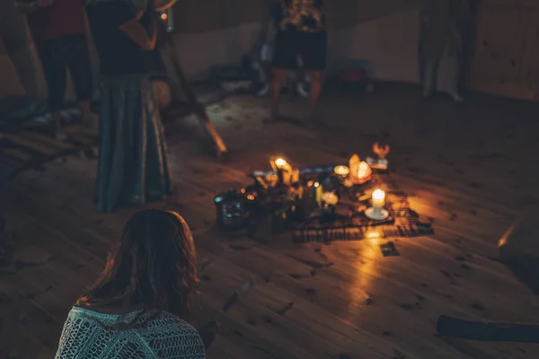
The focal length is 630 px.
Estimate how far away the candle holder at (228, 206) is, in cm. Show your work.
Endpoints: (230, 189), (230, 229)
Real size: about 31.2 cm
Apparent size = 229 - 189 = 40 px
Depth = focal length * real size / apparent size = 630 * 31.2 / 40 = 491.4 cm
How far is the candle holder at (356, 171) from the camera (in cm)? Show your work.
Endpoints: (356, 153), (356, 184)
Real size: about 26.3 cm
Apparent size = 184 - 153 = 31 px
Depth = focal length * real size / apparent size = 630 * 26.3 / 31 = 534.5 cm
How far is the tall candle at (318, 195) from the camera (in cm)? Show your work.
Endpoints: (317, 181), (318, 207)
Real size: about 20.6 cm
Apparent size = sqrt((318 - 317)^2 + (207 - 181)^2) = 26 px
Depth = focal length * real size / apparent size = 630 * 20.6 / 26 = 499.2 cm
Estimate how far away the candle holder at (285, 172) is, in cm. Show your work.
Endpoints: (283, 157), (283, 184)
Real size: about 22.3 cm
Apparent size = 184 - 157 = 27 px
Depth = focal length * real size / apparent size = 630 * 22.3 / 27 = 520.3 cm
